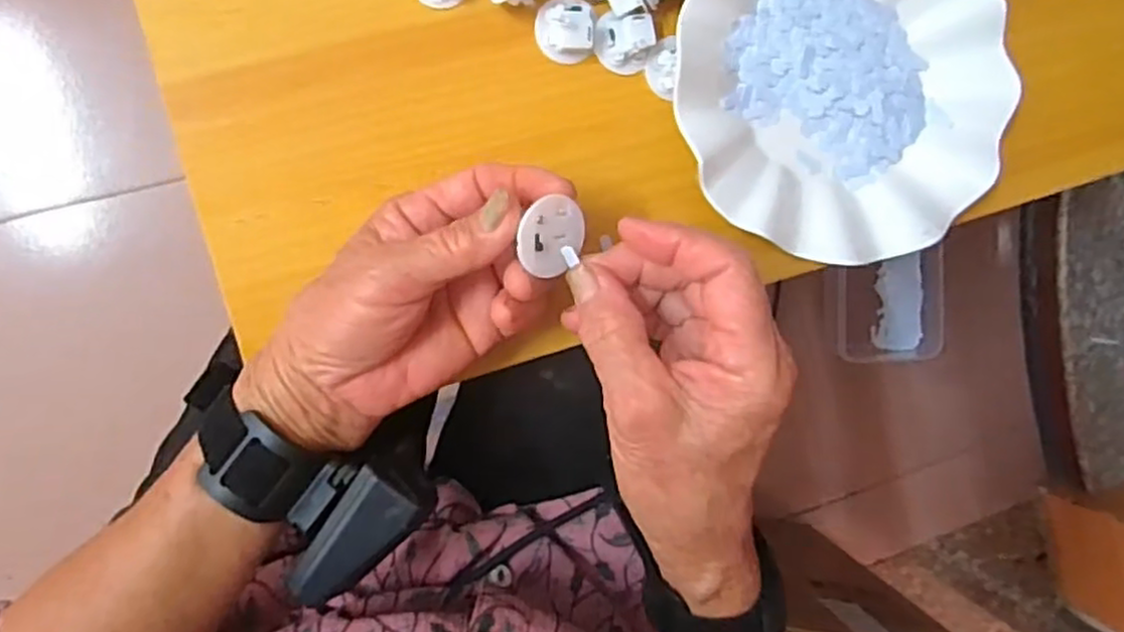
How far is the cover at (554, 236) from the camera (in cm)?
29.0
